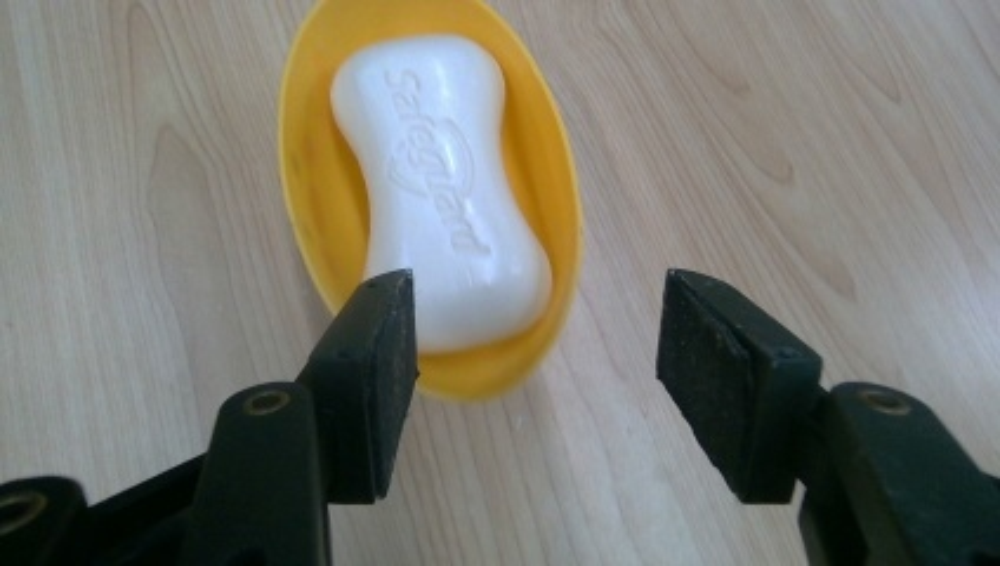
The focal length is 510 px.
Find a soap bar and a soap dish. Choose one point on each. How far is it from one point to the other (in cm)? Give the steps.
Soap bar: pixel (435, 166), depth ≈ 13.1 cm
Soap dish: pixel (307, 154), depth ≈ 14.4 cm
Gap across the image ≈ 3.8 cm
Depth gap = 14.4 - 13.1 = 1.3 cm
Distance = sqrt(gap across the image^2 + depth gap^2) = sqrt(3.8^2 + 1.3^2) = 4.0 cm
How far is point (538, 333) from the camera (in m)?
0.133
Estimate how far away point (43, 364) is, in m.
0.168
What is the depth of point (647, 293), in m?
0.185
